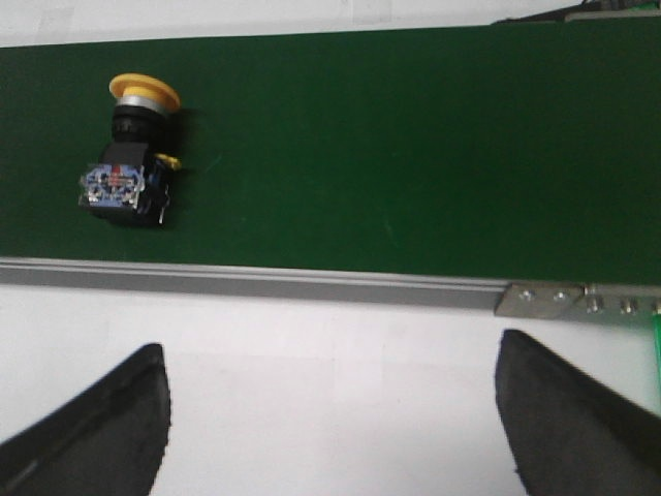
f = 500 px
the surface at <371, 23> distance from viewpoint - 39 centimeters
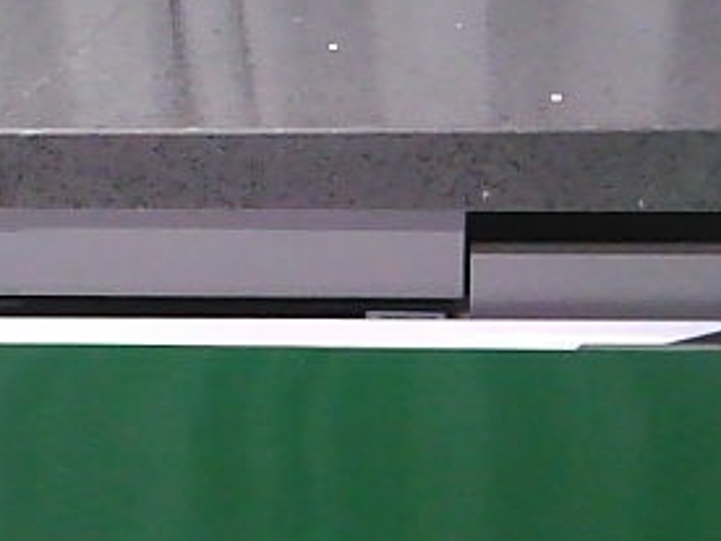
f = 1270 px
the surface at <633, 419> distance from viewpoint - 38 centimeters
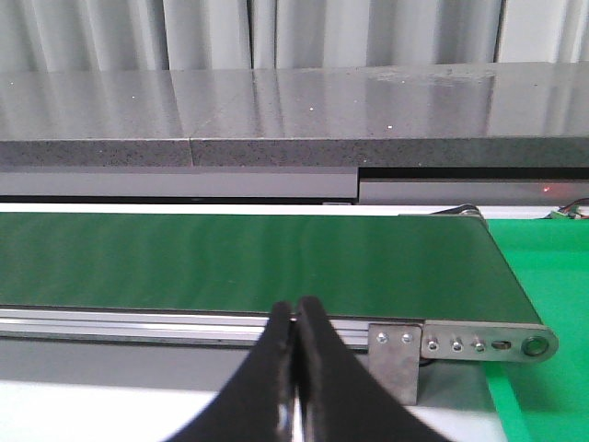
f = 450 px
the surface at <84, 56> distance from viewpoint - 129 centimeters
